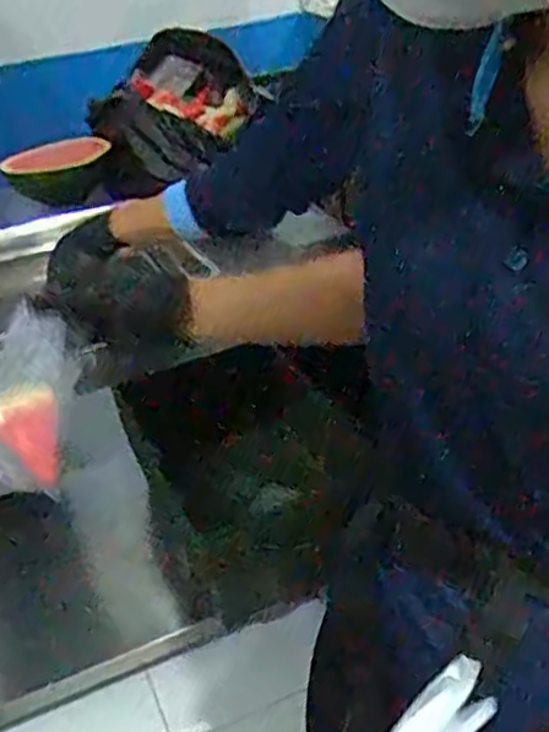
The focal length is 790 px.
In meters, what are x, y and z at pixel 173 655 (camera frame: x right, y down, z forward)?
(-0.213, 0.608, 1.642)

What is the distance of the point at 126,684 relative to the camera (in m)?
1.622

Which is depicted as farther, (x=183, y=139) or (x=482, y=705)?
(x=183, y=139)

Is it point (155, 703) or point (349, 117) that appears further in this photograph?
point (155, 703)

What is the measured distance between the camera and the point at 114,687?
1.645 metres

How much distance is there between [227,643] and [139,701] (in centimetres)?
21.5

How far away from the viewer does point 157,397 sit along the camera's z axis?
1.619 m

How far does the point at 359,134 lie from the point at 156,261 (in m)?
0.394

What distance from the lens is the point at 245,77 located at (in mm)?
1472

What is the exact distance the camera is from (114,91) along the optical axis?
1.626 metres

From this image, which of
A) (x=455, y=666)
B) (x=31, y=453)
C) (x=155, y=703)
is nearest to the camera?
(x=455, y=666)

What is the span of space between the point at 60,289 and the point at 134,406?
12.33 inches

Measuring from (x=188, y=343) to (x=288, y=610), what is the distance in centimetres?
58.2

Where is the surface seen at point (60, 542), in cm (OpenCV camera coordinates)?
(-49.7, 41.1, 182.7)

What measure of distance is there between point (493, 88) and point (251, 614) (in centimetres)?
136.5

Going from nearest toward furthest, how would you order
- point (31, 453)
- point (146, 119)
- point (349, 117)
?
point (31, 453)
point (349, 117)
point (146, 119)

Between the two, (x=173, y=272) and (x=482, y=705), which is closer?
(x=482, y=705)

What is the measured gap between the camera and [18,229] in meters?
1.411

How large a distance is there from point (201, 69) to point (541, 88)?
4.040 feet

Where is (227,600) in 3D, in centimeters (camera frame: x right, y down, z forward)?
(-10.1, 49.7, 166.3)

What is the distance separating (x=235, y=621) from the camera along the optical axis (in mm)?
1639

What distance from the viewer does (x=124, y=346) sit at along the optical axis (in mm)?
1492

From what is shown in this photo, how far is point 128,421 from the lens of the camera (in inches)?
66.30
